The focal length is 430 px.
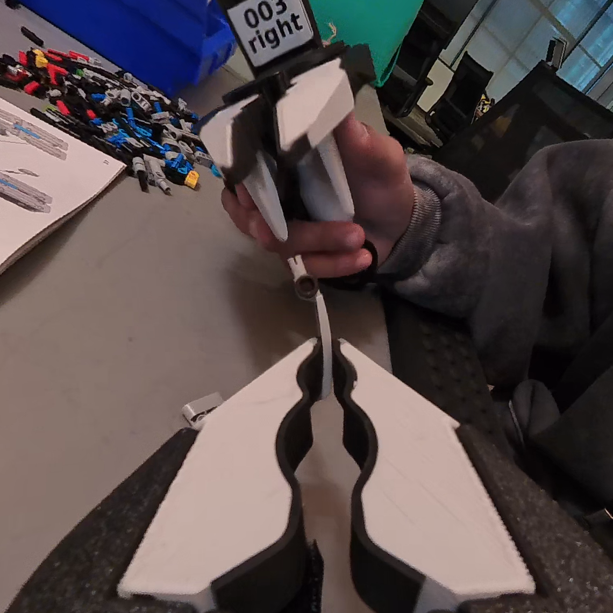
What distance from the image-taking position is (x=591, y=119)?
120.3cm

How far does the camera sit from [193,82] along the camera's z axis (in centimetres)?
46.8

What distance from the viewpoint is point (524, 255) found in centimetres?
37.6

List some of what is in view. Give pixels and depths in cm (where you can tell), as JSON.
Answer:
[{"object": "thin white rod", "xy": [327, 353], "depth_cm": 13.2}, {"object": "grey table", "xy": [109, 315], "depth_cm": 23.5}, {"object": "small grey connector", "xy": [306, 287]}, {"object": "dark sleeve", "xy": [601, 259], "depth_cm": 36.4}]

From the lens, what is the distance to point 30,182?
0.889 feet

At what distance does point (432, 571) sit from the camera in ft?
0.192

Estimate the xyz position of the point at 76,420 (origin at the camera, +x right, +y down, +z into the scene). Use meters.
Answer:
(-0.095, 0.049, 0.182)

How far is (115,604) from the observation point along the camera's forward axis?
0.186 feet

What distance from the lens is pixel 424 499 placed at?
0.072 metres

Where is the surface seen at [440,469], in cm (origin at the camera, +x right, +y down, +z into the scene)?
(2.6, 3.2, 7.9)

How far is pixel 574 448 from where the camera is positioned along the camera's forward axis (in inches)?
12.34
